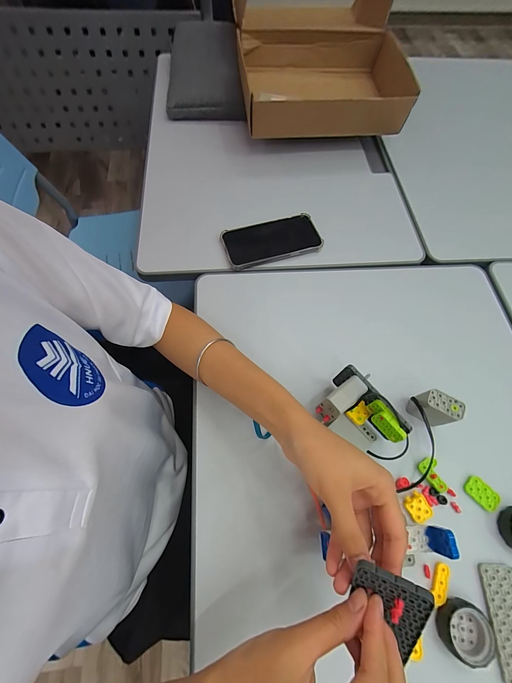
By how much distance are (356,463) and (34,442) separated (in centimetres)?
24.3

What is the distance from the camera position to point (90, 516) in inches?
8.70

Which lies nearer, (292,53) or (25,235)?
(25,235)

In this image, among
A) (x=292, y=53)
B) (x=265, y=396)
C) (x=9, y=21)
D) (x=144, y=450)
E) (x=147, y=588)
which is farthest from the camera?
(x=9, y=21)

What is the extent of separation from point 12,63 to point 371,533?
135.3cm

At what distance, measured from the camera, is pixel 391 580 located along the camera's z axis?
0.196m

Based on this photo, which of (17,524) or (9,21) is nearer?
(17,524)

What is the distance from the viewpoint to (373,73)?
24.42 inches

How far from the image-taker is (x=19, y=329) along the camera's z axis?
19.4cm

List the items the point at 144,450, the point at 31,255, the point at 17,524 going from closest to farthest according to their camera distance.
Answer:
the point at 17,524 < the point at 31,255 < the point at 144,450

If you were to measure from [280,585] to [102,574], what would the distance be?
0.177 metres

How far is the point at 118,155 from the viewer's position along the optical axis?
1141 mm

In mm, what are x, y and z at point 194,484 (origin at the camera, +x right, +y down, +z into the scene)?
(-75, 175, 341)

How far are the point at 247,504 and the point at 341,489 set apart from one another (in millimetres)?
152

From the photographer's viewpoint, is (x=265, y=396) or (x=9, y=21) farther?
(x=9, y=21)

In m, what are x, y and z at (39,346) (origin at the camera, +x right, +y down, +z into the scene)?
(-0.156, 0.004, 0.204)

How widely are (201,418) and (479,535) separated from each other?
358mm

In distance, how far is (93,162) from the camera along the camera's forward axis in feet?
4.480

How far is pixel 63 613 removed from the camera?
0.622 ft

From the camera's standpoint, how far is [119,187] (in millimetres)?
1480

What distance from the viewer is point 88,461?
0.218 m

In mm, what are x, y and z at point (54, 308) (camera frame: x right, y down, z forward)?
(-168, -27, 237)

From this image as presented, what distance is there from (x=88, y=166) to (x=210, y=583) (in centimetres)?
170.6
